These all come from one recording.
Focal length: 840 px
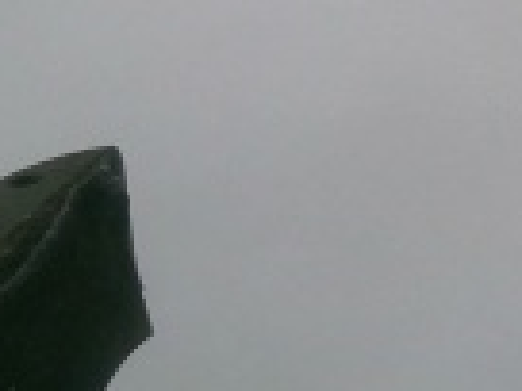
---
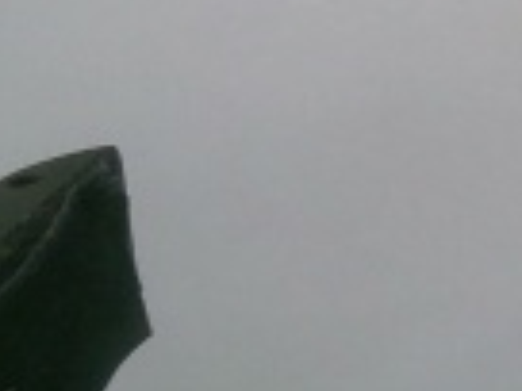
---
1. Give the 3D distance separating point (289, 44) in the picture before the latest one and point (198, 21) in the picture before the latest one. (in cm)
4.7 centimetres
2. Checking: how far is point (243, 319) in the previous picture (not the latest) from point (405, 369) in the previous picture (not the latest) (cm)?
4.8 centimetres
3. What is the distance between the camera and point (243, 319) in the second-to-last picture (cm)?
24.6 centimetres
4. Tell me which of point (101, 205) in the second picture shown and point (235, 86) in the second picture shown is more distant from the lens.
point (235, 86) in the second picture shown
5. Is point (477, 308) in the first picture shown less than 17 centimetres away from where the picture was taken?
no
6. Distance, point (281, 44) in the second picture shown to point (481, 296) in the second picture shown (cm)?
17.1 centimetres
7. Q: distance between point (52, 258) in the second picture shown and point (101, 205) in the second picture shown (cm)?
1.0 centimetres
